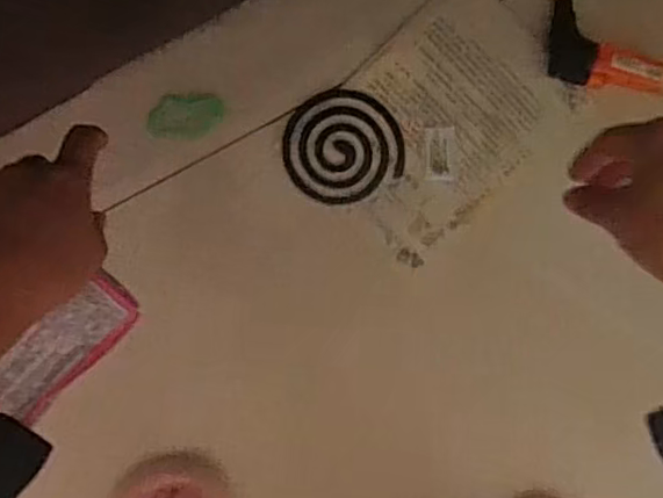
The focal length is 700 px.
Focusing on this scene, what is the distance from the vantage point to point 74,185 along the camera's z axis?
14.35 inches

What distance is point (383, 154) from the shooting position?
591mm

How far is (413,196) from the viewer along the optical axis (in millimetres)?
598

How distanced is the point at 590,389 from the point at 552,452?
3.54 inches

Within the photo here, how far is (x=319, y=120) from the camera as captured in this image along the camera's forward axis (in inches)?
23.10

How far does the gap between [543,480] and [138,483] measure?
0.455 meters

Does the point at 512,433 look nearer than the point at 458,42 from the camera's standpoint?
No

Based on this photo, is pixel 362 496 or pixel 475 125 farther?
pixel 362 496

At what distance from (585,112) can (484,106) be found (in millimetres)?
84

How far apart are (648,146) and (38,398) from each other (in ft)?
1.087

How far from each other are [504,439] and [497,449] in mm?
18

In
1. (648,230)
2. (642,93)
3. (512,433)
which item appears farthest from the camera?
(512,433)

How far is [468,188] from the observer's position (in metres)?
0.600

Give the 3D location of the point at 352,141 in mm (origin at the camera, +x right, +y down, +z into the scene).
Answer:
(18, -93, 589)

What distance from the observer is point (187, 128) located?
589 millimetres

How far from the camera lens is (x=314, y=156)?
591 mm

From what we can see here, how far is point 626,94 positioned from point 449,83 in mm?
142

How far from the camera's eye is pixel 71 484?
72.6 cm

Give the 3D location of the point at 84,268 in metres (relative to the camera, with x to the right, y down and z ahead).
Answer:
(-0.129, 0.009, 0.368)

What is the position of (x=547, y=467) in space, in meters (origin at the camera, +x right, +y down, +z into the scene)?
(0.246, 0.246, 0.815)

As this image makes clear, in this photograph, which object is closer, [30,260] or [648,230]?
[648,230]

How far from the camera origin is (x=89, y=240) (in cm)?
36.8

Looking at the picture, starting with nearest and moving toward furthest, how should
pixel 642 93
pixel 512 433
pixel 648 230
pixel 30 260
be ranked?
1. pixel 648 230
2. pixel 30 260
3. pixel 642 93
4. pixel 512 433
